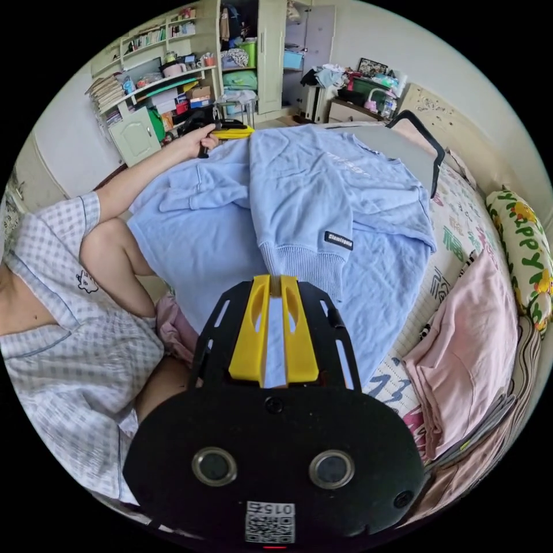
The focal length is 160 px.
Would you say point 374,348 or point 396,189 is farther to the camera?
point 396,189

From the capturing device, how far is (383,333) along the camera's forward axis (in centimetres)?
16.8

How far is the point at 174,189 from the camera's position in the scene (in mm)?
221

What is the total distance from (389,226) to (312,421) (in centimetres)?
28.9

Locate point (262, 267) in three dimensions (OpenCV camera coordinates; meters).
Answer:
(-0.016, -0.013, 0.195)

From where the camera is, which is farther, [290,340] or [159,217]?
[159,217]

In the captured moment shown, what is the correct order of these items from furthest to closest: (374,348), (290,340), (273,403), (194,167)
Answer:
(194,167) > (374,348) > (290,340) > (273,403)

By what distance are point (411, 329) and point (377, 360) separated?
0.088 m

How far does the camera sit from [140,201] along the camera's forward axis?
22.8cm

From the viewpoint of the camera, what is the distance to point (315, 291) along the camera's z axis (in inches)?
3.97

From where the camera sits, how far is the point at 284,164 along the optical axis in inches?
10.57

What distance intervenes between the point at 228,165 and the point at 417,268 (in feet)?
1.208

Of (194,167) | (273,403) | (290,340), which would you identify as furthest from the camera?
(194,167)

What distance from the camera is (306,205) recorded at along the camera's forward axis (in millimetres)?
215

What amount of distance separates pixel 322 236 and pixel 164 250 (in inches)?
8.97

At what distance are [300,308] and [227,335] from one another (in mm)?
42

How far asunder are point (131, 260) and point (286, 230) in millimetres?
370

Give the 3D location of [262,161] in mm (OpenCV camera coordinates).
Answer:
(-24, -225, 261)

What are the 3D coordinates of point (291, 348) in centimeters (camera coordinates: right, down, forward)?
(0.7, 3.1, 6.8)

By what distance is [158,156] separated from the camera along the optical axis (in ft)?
0.868

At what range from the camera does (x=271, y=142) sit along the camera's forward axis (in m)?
0.315

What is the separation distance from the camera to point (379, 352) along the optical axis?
0.161 meters

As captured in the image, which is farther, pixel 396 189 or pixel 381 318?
pixel 396 189
